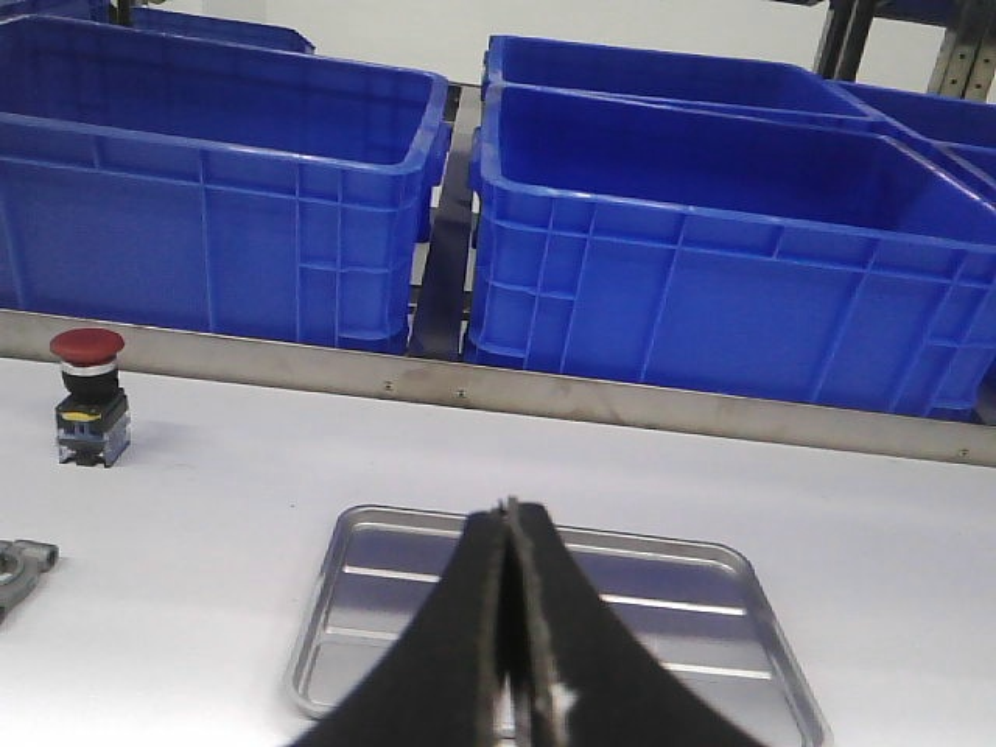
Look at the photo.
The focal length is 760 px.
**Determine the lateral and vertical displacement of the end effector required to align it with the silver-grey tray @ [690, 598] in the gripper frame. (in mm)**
It's 103 mm to the right and 202 mm down in the gripper's frame.

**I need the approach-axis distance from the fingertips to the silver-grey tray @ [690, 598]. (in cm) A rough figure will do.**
That'd be 25 cm.

